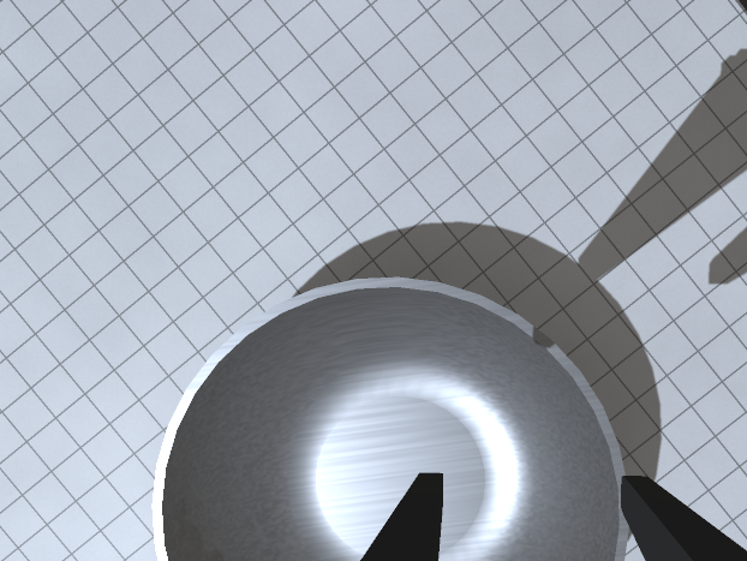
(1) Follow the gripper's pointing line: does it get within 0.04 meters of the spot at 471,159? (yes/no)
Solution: No
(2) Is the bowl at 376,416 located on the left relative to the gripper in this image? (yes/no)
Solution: Yes
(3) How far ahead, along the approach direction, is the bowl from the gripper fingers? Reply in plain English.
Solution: 0.091 meters along the approach axis.
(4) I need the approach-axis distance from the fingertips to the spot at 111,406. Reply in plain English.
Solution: Something like 0.095 meters.
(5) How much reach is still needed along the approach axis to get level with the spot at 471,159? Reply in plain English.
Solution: The spot at 471,159: 0.098 meters.
